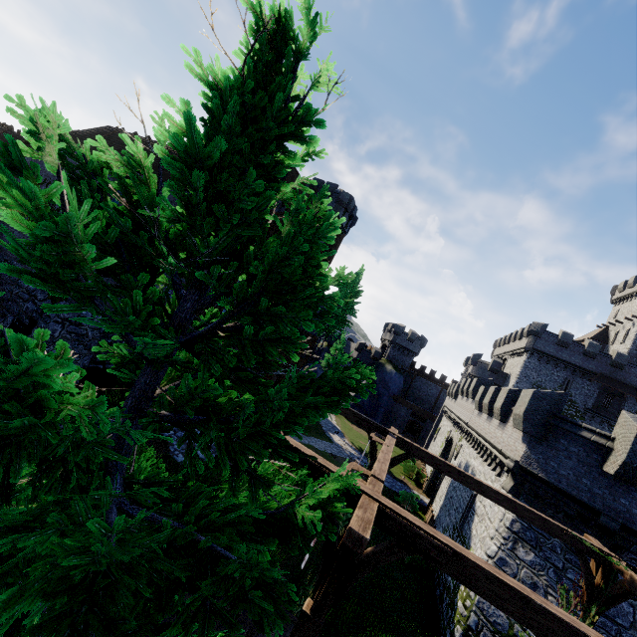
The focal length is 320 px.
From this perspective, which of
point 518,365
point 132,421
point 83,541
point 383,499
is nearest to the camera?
point 83,541

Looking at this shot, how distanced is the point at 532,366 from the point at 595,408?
27.0 feet

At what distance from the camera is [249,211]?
216 centimetres

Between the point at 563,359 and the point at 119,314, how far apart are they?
5095 centimetres

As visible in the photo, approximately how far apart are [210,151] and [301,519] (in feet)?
9.32

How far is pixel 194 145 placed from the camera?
74.0 inches

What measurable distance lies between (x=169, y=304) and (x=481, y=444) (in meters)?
22.0

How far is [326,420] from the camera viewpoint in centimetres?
4109

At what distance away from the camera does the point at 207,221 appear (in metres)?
2.10

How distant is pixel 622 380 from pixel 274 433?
52.8 meters

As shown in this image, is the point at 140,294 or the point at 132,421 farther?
the point at 132,421

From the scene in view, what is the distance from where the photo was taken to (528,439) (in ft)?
44.7

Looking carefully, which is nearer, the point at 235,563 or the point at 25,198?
the point at 235,563

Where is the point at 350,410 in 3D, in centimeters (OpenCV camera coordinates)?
(107, 305, 1055)

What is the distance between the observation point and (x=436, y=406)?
5788cm

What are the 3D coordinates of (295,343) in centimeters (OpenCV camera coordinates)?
(-14, 15, 189)

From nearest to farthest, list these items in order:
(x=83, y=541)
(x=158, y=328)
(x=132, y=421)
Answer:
(x=83, y=541), (x=158, y=328), (x=132, y=421)

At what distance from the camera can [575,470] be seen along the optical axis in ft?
39.0

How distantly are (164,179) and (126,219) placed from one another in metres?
21.0

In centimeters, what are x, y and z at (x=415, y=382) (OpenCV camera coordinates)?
(1816, 1201, 5959)

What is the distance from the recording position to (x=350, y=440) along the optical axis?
37531 mm

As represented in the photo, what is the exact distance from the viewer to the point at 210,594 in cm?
113

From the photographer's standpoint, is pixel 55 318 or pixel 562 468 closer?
pixel 562 468
